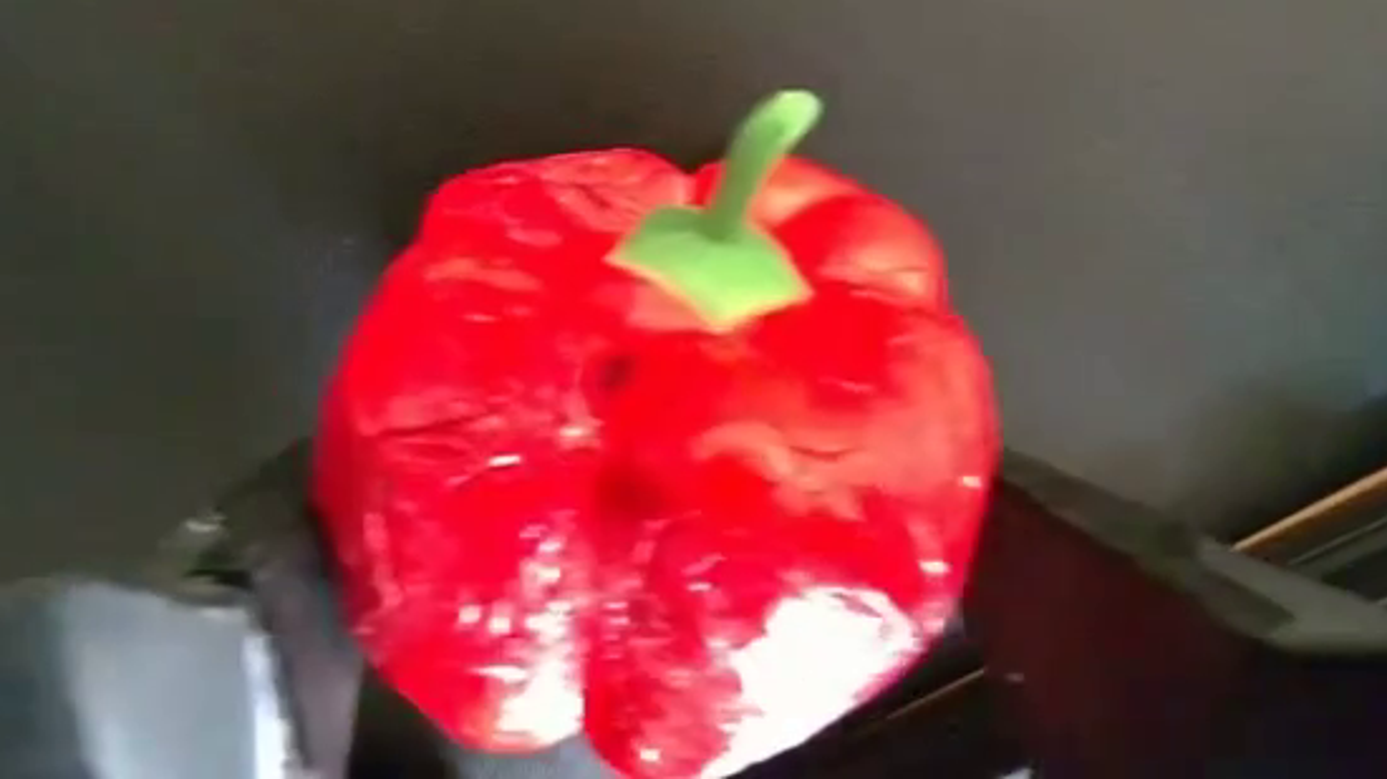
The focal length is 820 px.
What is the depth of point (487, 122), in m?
0.112
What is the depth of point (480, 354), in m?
0.075
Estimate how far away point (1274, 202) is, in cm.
12.2
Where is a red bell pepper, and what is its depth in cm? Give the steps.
Position in the image: (654, 452)
Opposite edges: (317, 444), (989, 485)
Apparent size = √((989 − 317)² + (485 − 444)²) = 673 px
True size ≈ 6.4 cm
Distance from the camera = focal length × true size ÷ apparent size = 820 × 6.4 ÷ 673 = 7.8 cm
